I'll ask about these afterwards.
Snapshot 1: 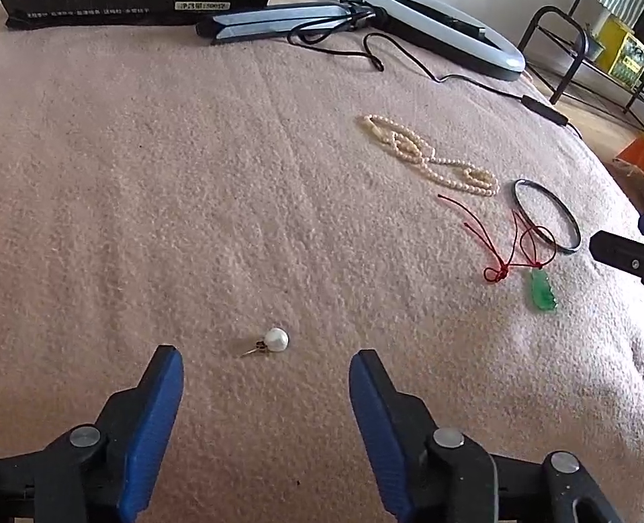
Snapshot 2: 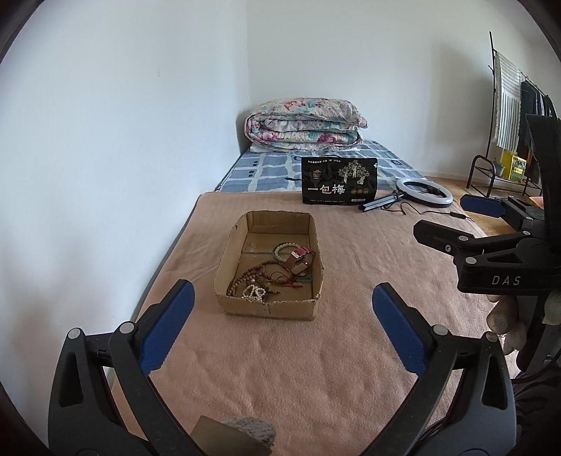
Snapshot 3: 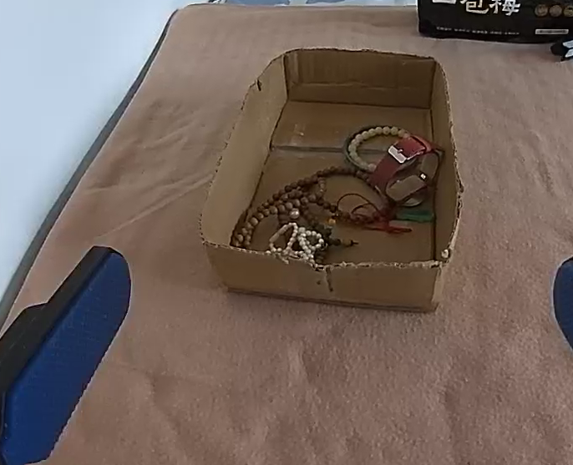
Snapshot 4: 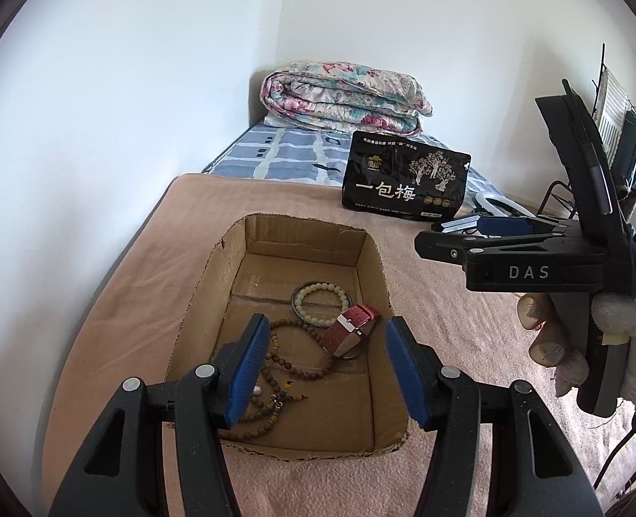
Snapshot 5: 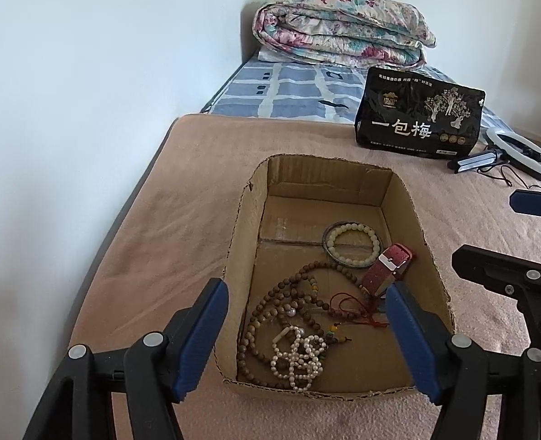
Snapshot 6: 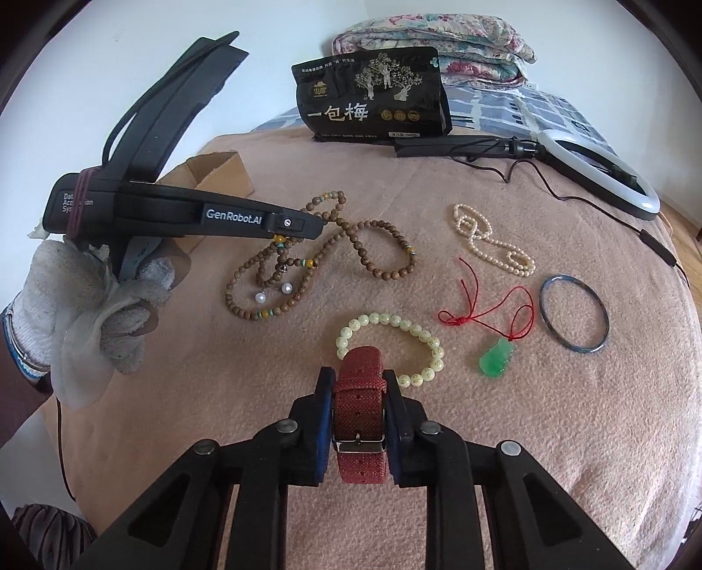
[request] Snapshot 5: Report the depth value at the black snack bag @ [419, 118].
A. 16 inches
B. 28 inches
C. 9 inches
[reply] A. 16 inches
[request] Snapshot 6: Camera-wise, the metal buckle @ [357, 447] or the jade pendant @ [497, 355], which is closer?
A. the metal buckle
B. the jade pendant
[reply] A. the metal buckle
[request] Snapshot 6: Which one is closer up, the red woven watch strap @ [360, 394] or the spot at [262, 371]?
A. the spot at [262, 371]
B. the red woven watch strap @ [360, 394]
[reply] B. the red woven watch strap @ [360, 394]
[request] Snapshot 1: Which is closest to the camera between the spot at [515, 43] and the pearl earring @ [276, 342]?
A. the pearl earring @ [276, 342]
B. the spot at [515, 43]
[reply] A. the pearl earring @ [276, 342]
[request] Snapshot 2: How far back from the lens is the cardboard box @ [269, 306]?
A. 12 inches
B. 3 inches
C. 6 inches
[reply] A. 12 inches
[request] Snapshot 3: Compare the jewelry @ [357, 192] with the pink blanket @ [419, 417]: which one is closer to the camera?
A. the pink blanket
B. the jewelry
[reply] A. the pink blanket
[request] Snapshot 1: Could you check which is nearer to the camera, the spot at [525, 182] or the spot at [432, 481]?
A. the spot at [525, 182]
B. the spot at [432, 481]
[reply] B. the spot at [432, 481]
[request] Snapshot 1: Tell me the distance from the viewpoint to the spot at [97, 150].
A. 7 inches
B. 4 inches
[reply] A. 7 inches
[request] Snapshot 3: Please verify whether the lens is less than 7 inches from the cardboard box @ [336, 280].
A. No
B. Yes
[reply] A. No
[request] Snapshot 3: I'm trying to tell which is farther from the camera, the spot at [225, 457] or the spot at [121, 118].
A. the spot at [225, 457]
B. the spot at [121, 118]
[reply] B. the spot at [121, 118]
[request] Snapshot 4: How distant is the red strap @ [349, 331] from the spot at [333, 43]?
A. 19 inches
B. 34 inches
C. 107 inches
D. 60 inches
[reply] D. 60 inches
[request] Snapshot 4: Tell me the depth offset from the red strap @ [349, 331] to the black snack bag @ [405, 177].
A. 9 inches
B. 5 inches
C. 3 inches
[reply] A. 9 inches
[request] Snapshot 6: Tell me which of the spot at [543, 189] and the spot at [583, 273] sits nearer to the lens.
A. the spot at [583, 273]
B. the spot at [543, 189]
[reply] A. the spot at [583, 273]
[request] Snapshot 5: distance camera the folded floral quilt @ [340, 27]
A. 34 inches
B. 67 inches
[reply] A. 34 inches
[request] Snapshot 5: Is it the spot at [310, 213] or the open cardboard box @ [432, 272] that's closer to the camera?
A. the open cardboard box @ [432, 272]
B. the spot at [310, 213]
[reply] A. the open cardboard box @ [432, 272]
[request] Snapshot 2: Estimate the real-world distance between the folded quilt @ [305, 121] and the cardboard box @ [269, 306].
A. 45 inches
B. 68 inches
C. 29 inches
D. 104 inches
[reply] A. 45 inches
